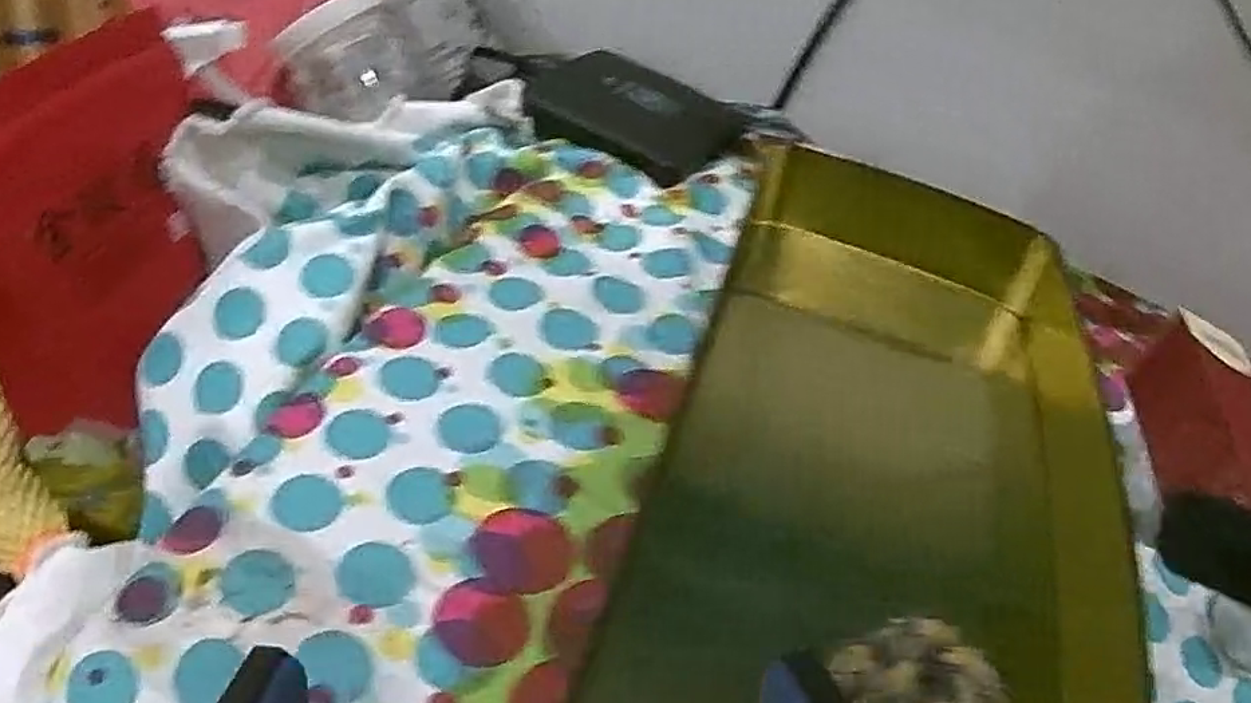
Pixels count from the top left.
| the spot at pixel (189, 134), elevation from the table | 1.6 inches |
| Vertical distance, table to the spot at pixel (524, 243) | 0.0 inches |
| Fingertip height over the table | 3.6 inches |
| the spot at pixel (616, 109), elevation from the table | 1.0 inches |
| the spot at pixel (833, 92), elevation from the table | 1.7 inches |
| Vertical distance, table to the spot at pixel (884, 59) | 2.9 inches |
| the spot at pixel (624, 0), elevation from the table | 2.5 inches |
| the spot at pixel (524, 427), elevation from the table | 0.0 inches |
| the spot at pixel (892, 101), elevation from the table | 2.0 inches |
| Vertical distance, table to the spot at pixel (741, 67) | 1.6 inches |
